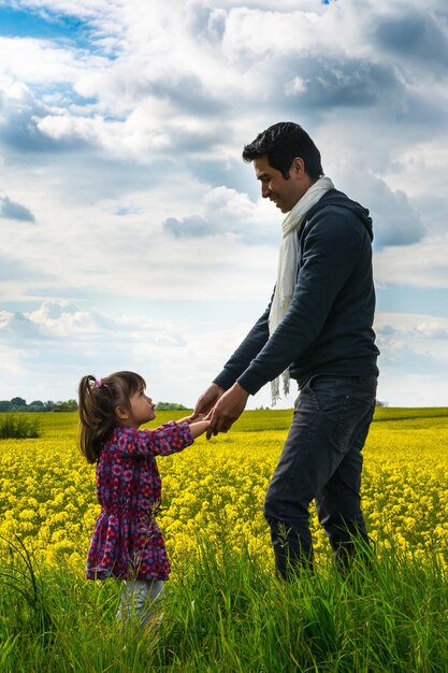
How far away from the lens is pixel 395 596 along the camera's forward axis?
12.3 ft

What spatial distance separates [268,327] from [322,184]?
977 mm

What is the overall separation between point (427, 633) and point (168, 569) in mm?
1526

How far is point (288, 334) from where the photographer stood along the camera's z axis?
13.9ft

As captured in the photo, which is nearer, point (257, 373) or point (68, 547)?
point (257, 373)

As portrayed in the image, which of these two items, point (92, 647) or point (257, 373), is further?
point (257, 373)

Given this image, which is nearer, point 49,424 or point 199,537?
point 199,537

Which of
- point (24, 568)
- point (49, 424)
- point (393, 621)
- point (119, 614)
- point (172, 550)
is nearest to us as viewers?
point (393, 621)

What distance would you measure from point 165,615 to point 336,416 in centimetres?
125

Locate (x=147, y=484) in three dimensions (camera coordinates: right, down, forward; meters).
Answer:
(-0.39, 0.75, 4.36)

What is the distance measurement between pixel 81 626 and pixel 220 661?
2.23ft

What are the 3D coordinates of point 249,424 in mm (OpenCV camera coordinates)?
(1024, 3476, 34000)

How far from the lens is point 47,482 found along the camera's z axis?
11.9 meters

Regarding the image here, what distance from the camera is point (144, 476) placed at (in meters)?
4.36

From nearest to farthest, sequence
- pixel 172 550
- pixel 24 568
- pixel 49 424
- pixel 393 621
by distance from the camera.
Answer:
1. pixel 393 621
2. pixel 24 568
3. pixel 172 550
4. pixel 49 424

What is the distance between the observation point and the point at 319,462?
4.22 meters

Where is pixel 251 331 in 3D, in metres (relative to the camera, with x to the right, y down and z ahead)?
(0.17, -0.03, 5.25)

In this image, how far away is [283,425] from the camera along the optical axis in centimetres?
3294

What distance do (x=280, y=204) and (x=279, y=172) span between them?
19 cm

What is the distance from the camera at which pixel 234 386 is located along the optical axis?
4.29 metres

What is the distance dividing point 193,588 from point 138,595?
1.11ft

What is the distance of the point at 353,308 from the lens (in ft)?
14.7

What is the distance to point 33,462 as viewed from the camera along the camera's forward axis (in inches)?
566
